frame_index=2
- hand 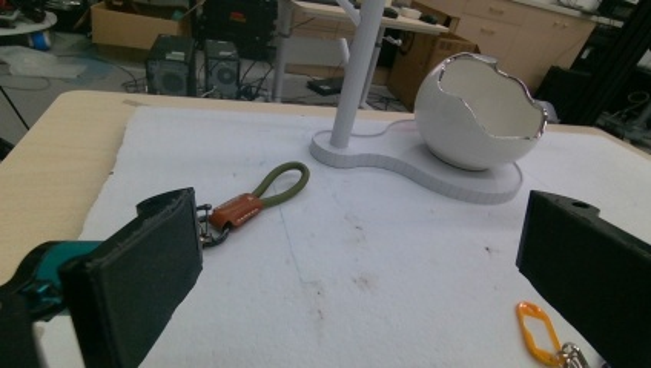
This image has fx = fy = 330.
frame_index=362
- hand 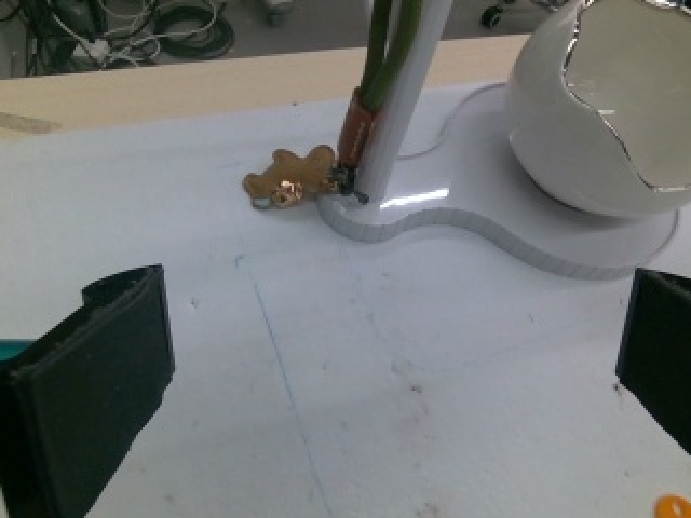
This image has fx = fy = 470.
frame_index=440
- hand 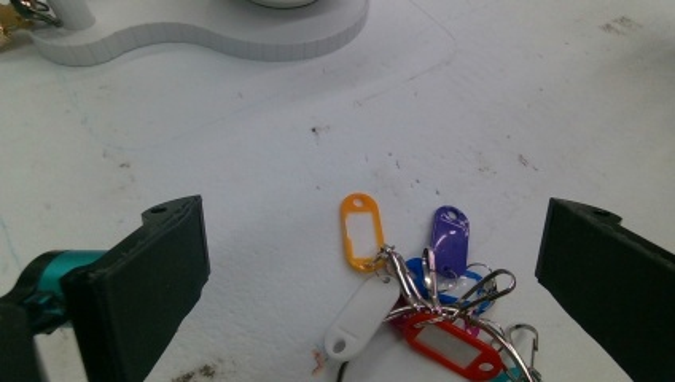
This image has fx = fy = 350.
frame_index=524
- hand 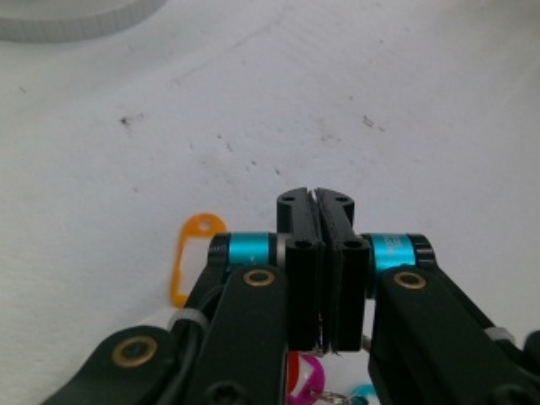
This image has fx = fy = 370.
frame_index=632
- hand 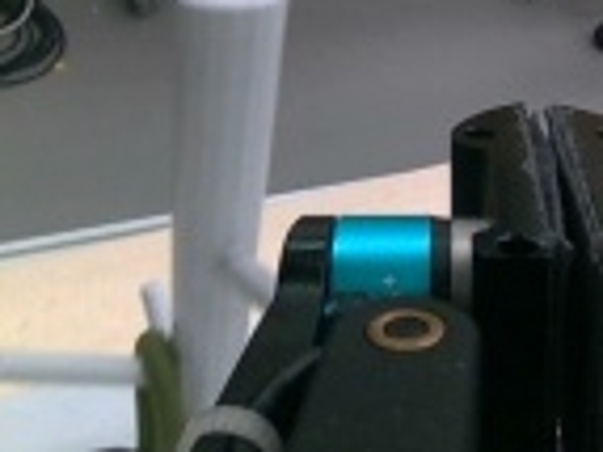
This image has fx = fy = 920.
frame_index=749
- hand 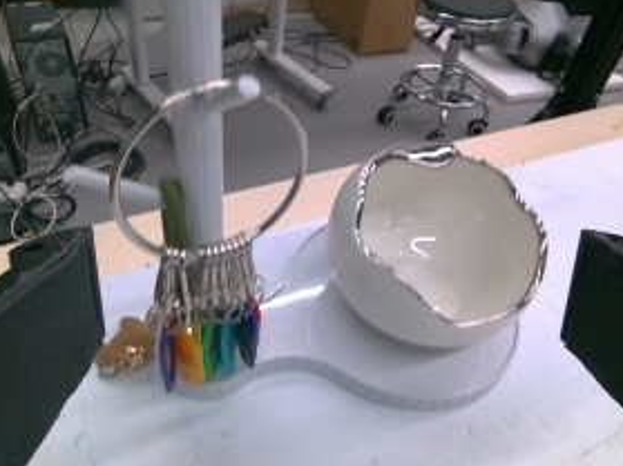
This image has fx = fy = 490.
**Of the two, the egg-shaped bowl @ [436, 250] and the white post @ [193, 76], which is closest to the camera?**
white post

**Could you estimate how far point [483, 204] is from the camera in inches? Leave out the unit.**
13.4

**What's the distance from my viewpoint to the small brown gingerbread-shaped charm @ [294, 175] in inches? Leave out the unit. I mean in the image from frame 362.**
11.0

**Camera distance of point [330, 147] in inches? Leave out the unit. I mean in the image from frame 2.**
13.8

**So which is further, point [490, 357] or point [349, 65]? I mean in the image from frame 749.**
point [349, 65]

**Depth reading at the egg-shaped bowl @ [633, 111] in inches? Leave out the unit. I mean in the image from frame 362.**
12.1

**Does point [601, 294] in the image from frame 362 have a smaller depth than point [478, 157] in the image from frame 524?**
nope

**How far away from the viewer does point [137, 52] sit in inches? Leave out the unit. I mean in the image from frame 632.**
60.3

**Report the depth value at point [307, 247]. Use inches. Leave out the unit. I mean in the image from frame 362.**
10.7

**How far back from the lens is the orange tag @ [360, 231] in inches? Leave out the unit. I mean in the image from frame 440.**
7.7

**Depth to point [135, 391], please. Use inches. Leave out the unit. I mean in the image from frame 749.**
11.6

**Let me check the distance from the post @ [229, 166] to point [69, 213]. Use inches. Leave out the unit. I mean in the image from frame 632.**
45.3

